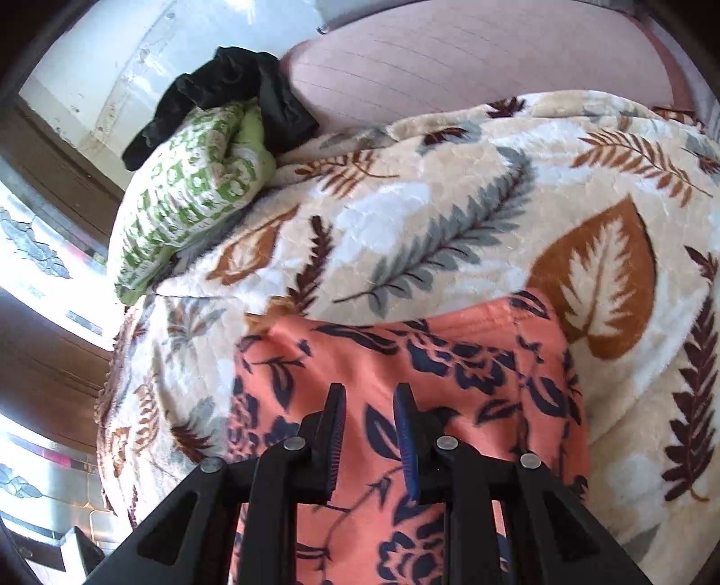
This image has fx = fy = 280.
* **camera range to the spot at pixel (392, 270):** 240 mm.
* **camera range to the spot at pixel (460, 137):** 271 mm.
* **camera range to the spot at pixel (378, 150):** 327 mm.
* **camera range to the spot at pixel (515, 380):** 122 mm.
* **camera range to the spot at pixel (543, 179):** 202 mm.
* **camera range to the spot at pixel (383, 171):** 300 mm.
